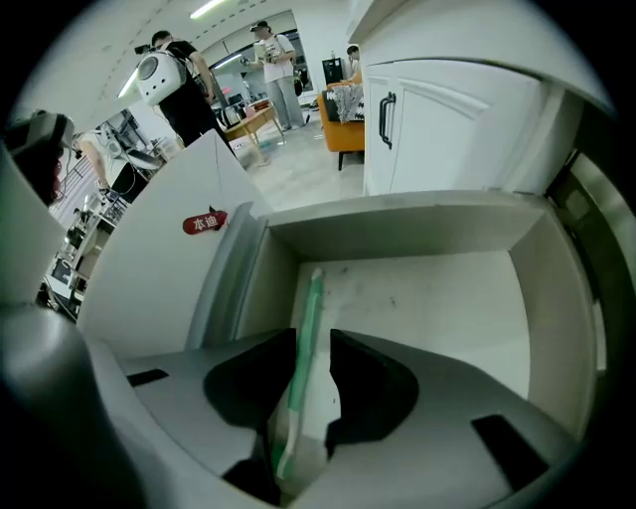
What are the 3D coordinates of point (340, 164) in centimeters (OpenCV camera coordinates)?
(19.2, -69.5, 101.0)

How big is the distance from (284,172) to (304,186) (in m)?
0.35

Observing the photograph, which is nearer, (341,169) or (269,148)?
(341,169)

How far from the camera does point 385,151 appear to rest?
32.5 cm

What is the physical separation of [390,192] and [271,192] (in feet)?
3.25

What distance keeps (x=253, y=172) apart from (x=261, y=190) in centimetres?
42.4

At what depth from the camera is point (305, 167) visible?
117.5 centimetres

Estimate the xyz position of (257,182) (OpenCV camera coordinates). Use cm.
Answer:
(-52.0, -68.5, 124.0)

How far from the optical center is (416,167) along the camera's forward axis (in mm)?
188

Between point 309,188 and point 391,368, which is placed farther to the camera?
point 309,188

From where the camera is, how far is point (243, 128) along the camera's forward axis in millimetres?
1079

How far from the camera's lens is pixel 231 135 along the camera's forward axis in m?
1.12

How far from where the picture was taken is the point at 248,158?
5.276 ft

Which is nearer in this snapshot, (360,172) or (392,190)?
(392,190)

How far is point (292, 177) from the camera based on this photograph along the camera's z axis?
1.14 meters

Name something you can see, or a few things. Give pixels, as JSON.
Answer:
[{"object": "drawer floor", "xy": [448, 298]}]

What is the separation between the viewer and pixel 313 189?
1.00m

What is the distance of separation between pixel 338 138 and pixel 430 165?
932mm
